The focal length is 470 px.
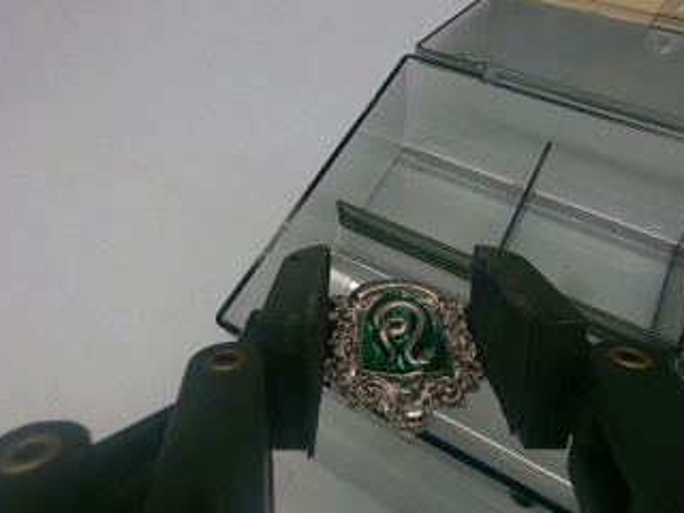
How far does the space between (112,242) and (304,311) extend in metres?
0.160

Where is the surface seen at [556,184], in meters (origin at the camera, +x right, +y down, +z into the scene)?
(0.089, -0.030, 0.187)

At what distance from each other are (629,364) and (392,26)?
24.0 cm

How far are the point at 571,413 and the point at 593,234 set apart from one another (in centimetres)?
12.9

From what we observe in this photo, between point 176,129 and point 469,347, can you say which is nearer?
point 469,347

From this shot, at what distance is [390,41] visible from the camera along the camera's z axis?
25.1 centimetres

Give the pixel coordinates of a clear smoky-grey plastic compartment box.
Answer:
[593,201]

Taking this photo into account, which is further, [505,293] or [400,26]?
[400,26]

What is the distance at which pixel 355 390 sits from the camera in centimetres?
9.0

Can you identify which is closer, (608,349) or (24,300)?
(608,349)

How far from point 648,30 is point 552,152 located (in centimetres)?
11.3

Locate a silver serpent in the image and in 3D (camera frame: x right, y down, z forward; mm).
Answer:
(400,358), at (12, 20, 91)

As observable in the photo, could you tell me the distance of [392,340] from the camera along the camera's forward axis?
0.303ft

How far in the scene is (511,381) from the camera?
0.252 ft

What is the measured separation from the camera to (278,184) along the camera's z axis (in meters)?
0.211

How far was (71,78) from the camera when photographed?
0.265 meters

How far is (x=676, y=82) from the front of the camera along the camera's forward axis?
0.700ft

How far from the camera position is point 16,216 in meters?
0.219

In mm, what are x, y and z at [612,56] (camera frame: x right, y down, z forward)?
(135, -100, 225)
